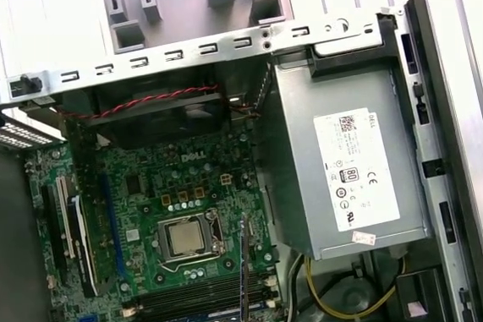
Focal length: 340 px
Tell me the move, in the camera's own directions (left/right, up/down, forward/back), that brings the cpu socket at x=189, y=238 to where the motherboard at x=139, y=224 is.
(A) 5.5 centimetres left, then 1.5 centimetres up, then 0.5 centimetres forward (B) 5.5 centimetres right, then 1.5 centimetres up, then 0.5 centimetres forward
(A) 5.5 centimetres left, then 1.5 centimetres up, then 0.5 centimetres forward
Would the gripper, opening to 10 centimetres, be too small for the cpu socket?
(A) Yes (B) No
(B) No
